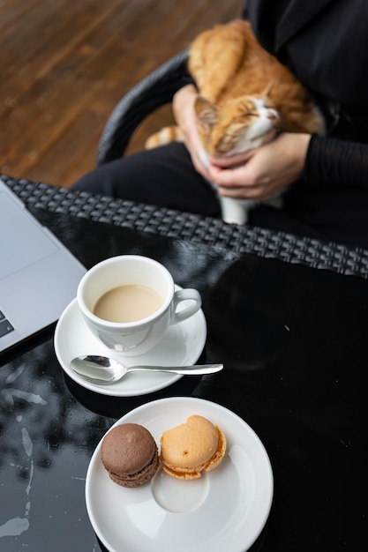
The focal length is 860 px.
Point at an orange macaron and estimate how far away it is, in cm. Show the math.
Location: (191, 448)
Edge pixels: (162, 466), (221, 430)
Size in the image = sqrt((221 - 162)^2 + (466 - 430)^2) = 69 px
True size: about 5.3 cm
Distance = focal length * true size / size in the image = 860 * 5.3 / 69 = 66.1 cm
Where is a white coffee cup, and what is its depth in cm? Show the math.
Location: (142, 326)
Edge pixels: (77, 294), (196, 311)
Size in the image = sqrt((196 - 77)^2 + (311 - 294)^2) = 120 px
True size: about 10.4 cm
Distance = focal length * true size / size in the image = 860 * 10.4 / 120 = 74.5 cm
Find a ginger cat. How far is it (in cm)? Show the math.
Location: (241, 100)
Edge pixels: (236, 22), (244, 221)
Size in the image = sqrt((244 - 236)^2 + (221 - 22)^2) = 199 px
True size: about 25.9 cm
Distance = focal length * true size / size in the image = 860 * 25.9 / 199 = 111.9 cm
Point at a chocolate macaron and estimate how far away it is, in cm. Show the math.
Location: (130, 455)
Edge pixels: (121, 424), (138, 486)
Size in the image = sqrt((138 - 121)^2 + (486 - 424)^2) = 64 px
True size: about 4.9 cm
Distance = focal length * true size / size in the image = 860 * 4.9 / 64 = 65.8 cm
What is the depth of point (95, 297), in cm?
75.6
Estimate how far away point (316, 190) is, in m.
1.09
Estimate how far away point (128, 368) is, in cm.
74.0
